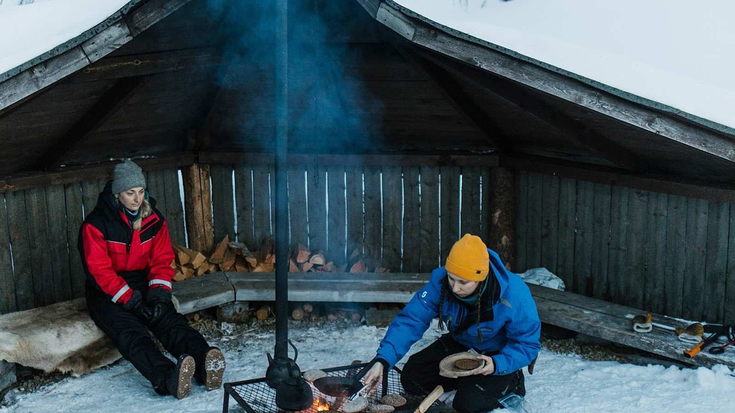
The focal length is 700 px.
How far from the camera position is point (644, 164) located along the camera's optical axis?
5.71m

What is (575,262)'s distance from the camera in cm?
645

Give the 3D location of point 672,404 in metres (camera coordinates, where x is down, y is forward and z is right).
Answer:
(1.32, 4.62, 2.03)

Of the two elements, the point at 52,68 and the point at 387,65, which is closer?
the point at 52,68

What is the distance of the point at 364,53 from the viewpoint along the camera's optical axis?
18.6 ft

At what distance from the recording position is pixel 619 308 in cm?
570

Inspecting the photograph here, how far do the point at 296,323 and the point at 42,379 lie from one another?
2.15 metres

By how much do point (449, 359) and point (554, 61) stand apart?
195cm

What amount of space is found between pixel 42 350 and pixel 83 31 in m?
2.32

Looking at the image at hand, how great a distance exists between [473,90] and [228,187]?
9.21 feet

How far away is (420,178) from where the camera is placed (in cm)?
699

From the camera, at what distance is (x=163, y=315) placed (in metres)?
5.19

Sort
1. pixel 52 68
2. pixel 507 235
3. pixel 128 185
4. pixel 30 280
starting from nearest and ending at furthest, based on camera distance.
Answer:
pixel 52 68 → pixel 128 185 → pixel 30 280 → pixel 507 235

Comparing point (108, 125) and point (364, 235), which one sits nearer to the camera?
point (108, 125)

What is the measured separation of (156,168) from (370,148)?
2100 millimetres

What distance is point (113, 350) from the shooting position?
5.32 meters

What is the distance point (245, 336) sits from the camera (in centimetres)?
609

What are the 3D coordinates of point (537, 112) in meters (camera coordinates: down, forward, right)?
(-0.70, 5.19, 1.26)

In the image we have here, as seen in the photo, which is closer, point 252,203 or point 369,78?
point 369,78

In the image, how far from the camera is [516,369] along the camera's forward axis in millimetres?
4137

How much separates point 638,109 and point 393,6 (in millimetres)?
1637

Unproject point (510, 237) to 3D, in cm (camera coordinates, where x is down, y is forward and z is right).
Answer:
(32, 698, 143)

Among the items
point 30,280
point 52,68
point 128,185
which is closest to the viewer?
point 52,68
